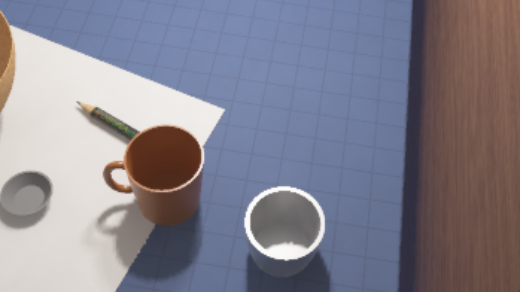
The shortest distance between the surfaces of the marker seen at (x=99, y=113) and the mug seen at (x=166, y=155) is 31 millimeters.
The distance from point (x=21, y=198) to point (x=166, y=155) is 187 millimeters.
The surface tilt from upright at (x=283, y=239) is 90°.
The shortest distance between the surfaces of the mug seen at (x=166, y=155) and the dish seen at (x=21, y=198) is 72 millimeters.
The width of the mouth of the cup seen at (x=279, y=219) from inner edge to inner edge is 84 millimeters.
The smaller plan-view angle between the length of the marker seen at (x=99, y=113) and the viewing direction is 60°.
